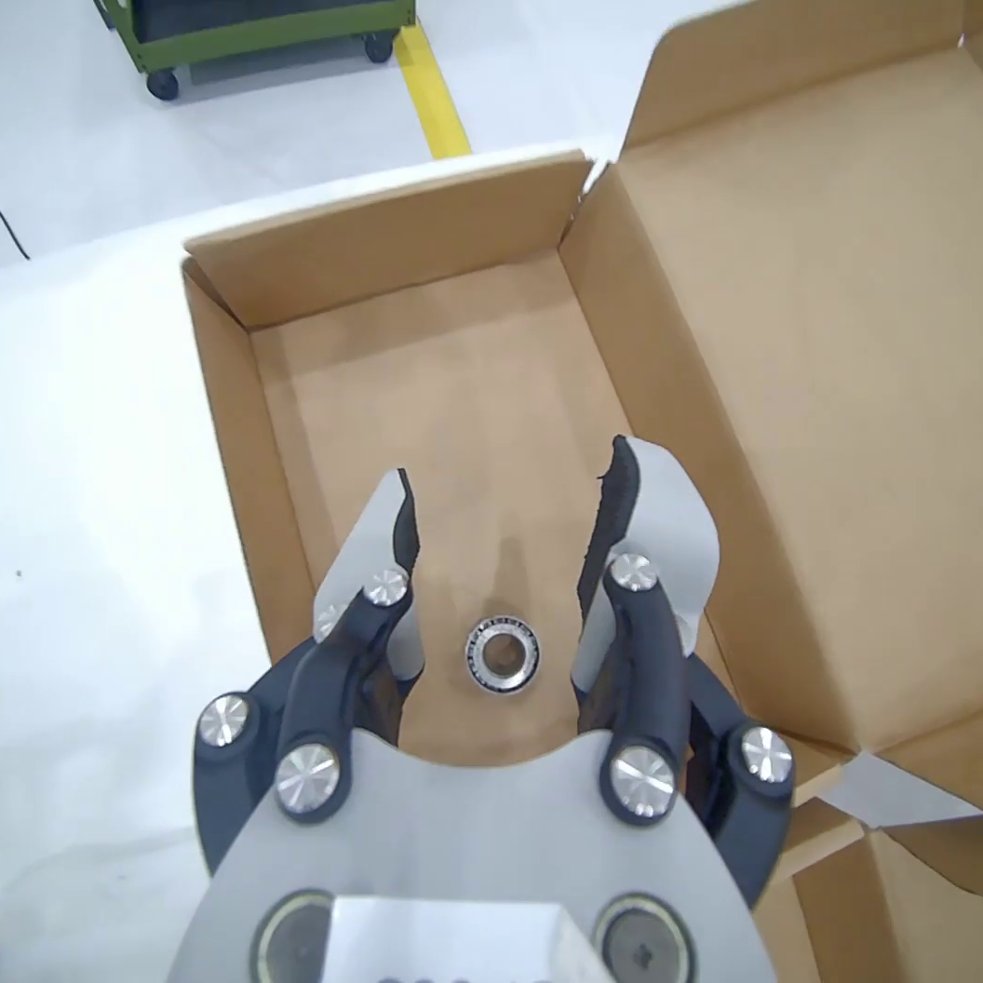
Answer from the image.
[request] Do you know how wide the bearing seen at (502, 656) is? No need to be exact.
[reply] 4 cm
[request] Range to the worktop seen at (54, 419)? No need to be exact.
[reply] 24 cm
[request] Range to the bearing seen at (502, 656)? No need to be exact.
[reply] 22 cm
